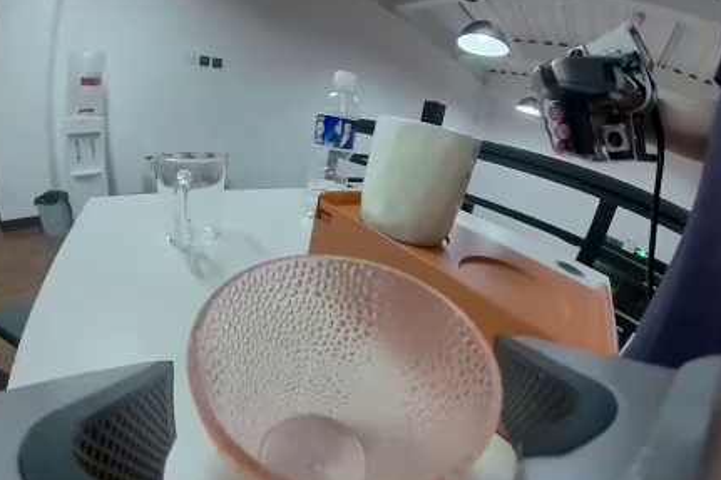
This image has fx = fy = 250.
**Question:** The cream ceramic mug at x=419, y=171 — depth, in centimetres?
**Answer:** ~16.4 centimetres

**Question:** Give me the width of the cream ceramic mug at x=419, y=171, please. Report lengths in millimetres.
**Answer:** ~73 millimetres

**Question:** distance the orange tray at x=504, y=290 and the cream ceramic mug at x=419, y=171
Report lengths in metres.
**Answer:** ~0.096 metres

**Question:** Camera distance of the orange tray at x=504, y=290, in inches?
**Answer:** ~5.6 inches

